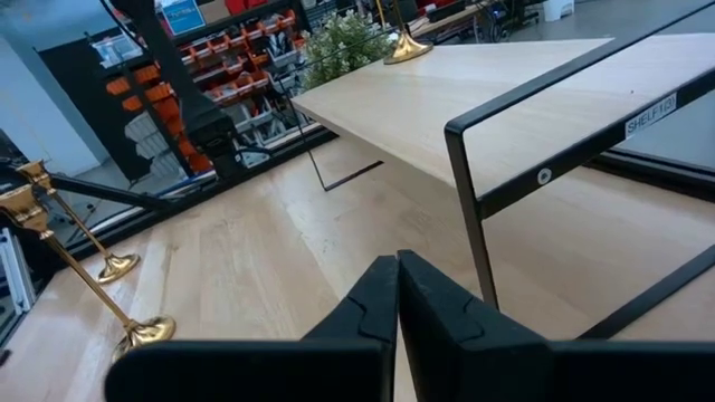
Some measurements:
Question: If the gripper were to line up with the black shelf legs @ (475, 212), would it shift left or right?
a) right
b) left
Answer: a

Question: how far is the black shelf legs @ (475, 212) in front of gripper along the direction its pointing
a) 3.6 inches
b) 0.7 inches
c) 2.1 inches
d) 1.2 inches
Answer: d

